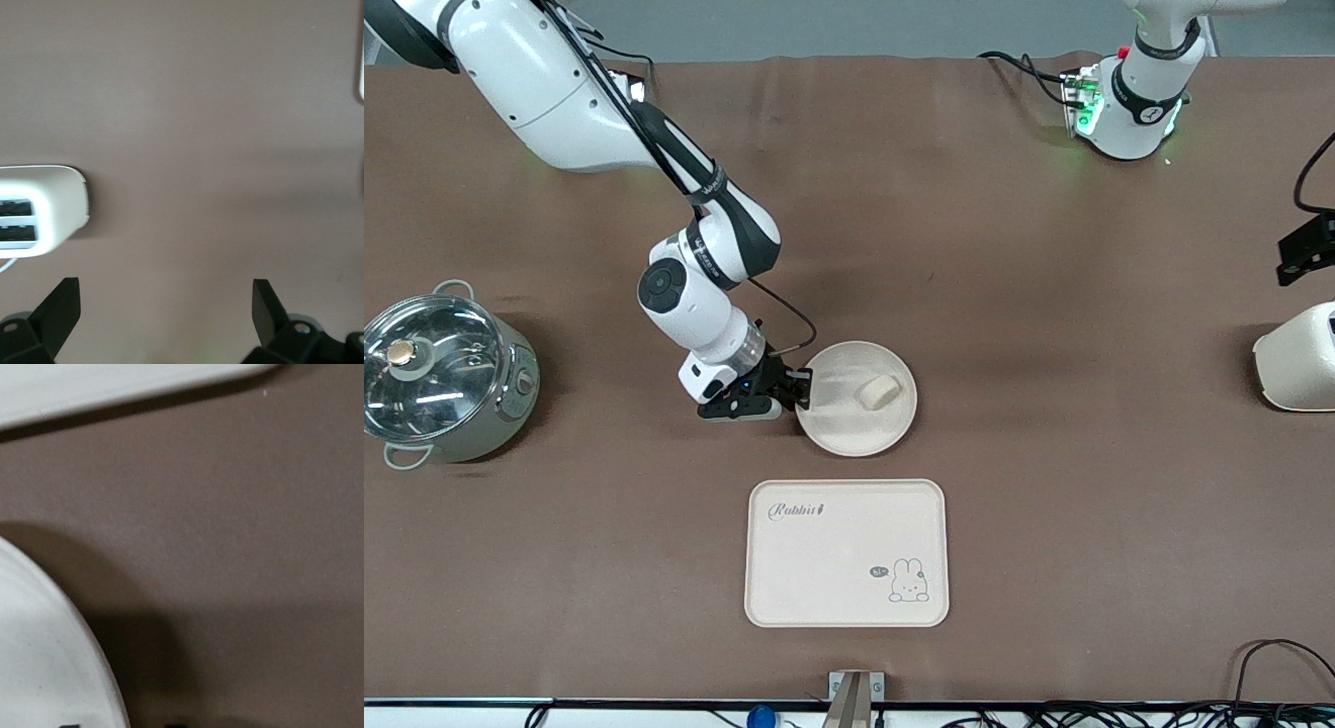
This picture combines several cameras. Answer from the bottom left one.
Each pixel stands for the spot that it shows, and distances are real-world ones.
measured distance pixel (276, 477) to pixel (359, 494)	1.1 inches.
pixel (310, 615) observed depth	6.4 inches.
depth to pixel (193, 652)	6.9 inches.
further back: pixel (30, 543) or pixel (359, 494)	Pixel (30, 543).
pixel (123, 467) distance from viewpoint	7.4 inches.
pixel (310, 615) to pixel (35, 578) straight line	3.9 inches.
